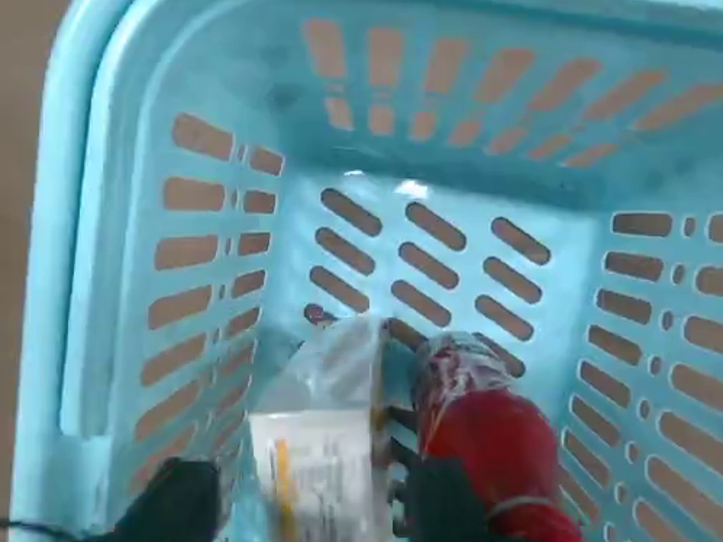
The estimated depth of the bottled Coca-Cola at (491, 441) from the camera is 184 millimeters.
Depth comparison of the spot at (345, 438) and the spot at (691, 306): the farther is the spot at (691, 306).
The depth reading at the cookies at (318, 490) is 165 millimeters.
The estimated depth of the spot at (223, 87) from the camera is 185 millimeters.
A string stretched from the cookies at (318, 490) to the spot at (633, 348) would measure 162 millimeters.
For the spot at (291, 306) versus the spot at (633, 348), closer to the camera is the spot at (633, 348).
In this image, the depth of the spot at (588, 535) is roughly 262 millimeters.
